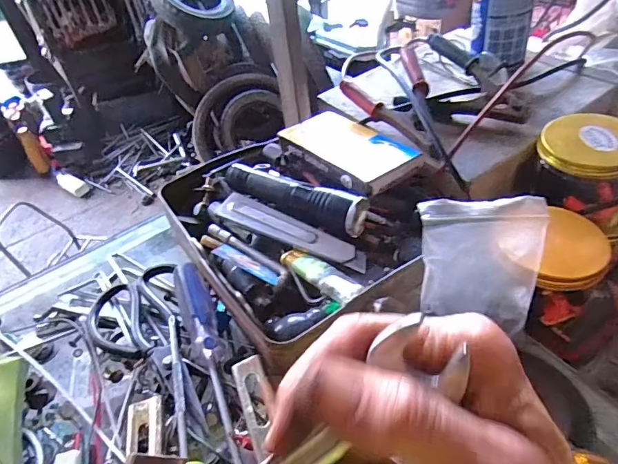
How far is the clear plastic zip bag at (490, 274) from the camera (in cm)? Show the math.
Endpoints: (509, 198), (510, 337)
Physical size ~ 10.3 cm
Size in the image = sqrt((510 - 509)**2 + (337 - 198)**2) = 139 px
Focal length ~ 450 px
Distance = focal length * physical size / size in the image = 450 * 10.3 / 139 = 33.3 cm
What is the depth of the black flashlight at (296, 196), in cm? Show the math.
Endpoints: (224, 177), (364, 222)
Physical size ~ 13.5 cm
Size in the image = sqrt((364 - 224)**2 + (222 - 177)**2) = 147 px
Distance = focal length * physical size / size in the image = 450 * 13.5 / 147 = 41.3 cm
